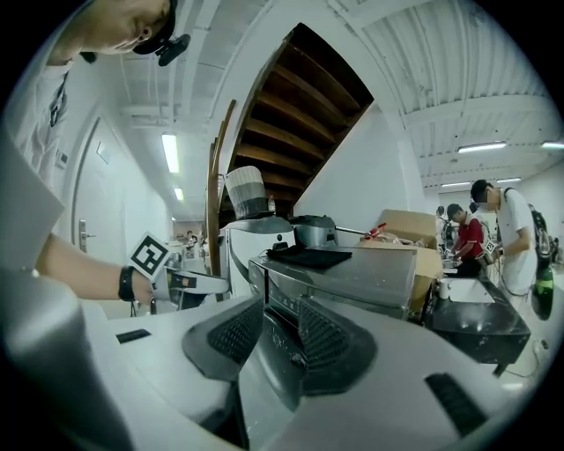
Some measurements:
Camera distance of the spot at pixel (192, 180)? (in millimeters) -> Roughly 3041 mm
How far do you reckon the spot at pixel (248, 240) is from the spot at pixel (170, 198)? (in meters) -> Roughly 3.967 m
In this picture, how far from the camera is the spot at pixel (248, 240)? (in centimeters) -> Roughly 92.6 cm
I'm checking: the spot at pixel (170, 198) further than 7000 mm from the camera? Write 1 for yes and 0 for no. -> 0
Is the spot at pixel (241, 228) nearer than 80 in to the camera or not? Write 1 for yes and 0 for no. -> 1
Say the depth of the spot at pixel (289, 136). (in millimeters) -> Roughly 1334 mm
